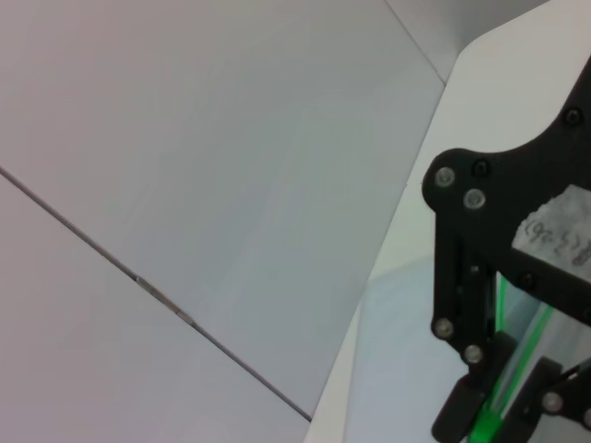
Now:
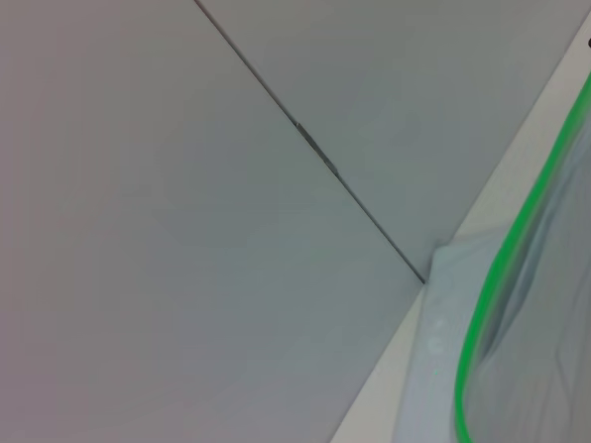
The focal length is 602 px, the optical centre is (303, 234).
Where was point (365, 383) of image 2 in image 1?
out of view
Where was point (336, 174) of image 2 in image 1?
[192, 323]
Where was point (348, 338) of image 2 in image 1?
out of view
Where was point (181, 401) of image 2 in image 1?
out of view
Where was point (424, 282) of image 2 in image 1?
[311, 419]
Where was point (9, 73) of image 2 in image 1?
out of view
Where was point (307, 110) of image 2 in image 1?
[148, 259]
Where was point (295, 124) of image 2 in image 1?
[135, 278]
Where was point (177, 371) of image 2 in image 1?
out of view
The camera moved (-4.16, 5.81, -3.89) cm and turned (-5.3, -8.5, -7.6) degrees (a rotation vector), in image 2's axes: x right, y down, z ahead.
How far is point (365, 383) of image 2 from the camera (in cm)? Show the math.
Same point in image 1: out of view, so can't triangulate
Depth by eye ≈ 44.8 cm
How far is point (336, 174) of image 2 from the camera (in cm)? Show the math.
Same point in image 1: (192, 323)
Lens distortion: small
Corrected for the turn = (192, 323) rotated by (5.3, 8.5, 7.6) degrees = (276, 257)
Shift in y = 257 - 174 = 83 px
Pixels from centre = 257 - 234 = 23 px
Depth = (focal length × move down - pixels from centre × move ahead) / shift = (602 × 5.81 - 23 × (-3.89)) / 83 = (3497.62 - (-89.47)) / 83 = 3587.09 / 83 = 43.2 cm
